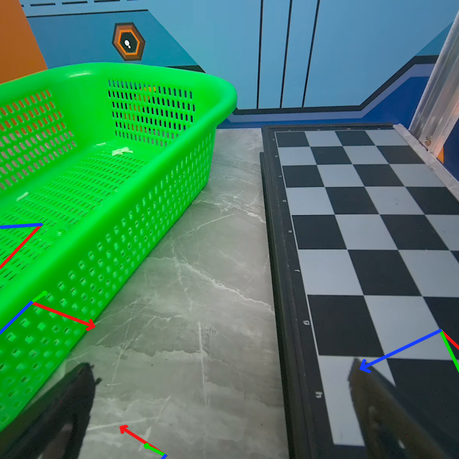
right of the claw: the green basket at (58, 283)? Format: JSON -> {"result": false}
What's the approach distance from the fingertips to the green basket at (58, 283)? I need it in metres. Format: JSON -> {"result_m": 0.056}
